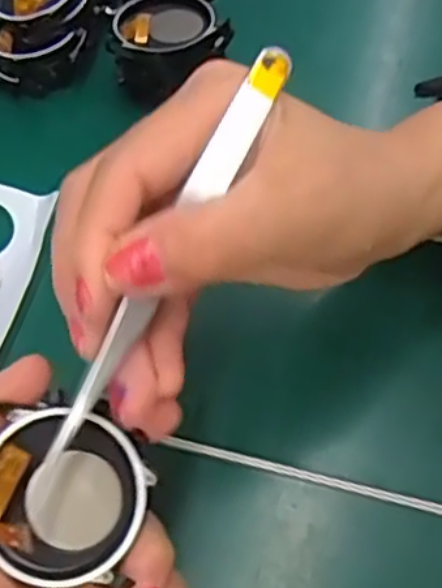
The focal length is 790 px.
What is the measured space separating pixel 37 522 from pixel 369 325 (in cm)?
14.9

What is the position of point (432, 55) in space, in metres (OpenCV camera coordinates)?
(0.098, -0.111, 0.363)

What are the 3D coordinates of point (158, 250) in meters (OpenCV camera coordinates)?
(-0.015, -0.011, 0.188)

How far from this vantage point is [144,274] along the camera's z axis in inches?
7.46

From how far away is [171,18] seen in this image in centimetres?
33.9

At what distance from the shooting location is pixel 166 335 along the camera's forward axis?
212mm

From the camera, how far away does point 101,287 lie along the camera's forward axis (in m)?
0.189

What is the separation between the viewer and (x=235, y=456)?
0.915ft

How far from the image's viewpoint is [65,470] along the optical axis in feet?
0.718

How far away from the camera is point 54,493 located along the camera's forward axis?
0.216 m

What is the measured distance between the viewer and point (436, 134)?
0.251 meters

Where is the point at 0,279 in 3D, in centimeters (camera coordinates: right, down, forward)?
(-8.7, -0.6, 30.8)

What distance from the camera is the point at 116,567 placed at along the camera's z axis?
210 millimetres
